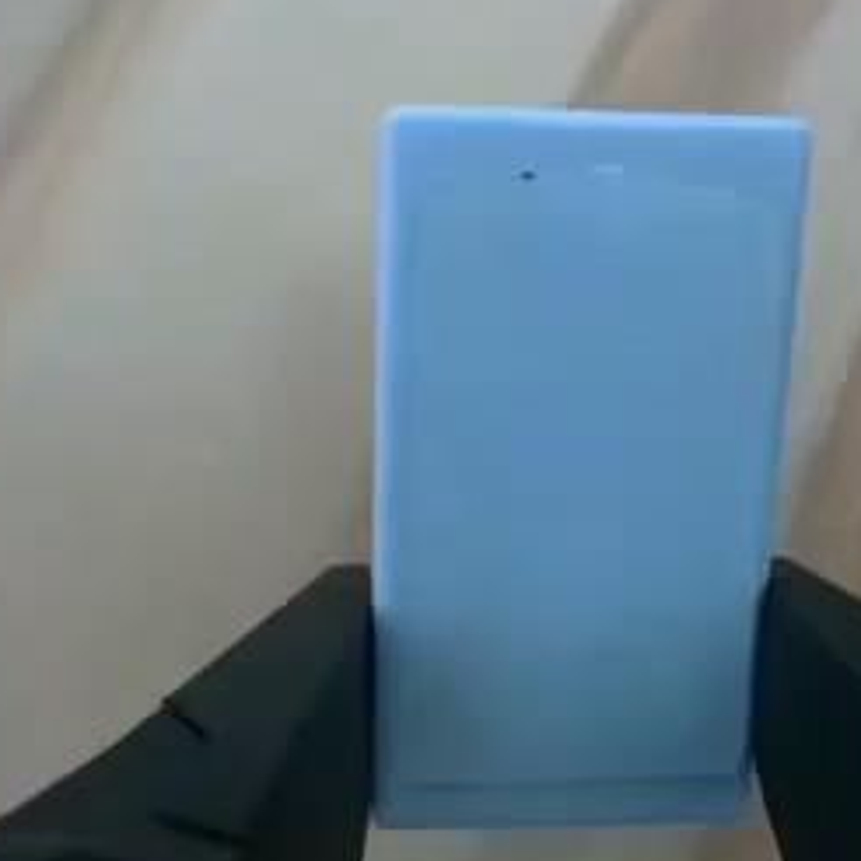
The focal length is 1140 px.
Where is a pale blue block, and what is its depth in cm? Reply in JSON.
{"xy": [589, 232], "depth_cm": 8.6}
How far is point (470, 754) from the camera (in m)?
0.09
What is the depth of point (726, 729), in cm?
9.6
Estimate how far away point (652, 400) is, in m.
0.09
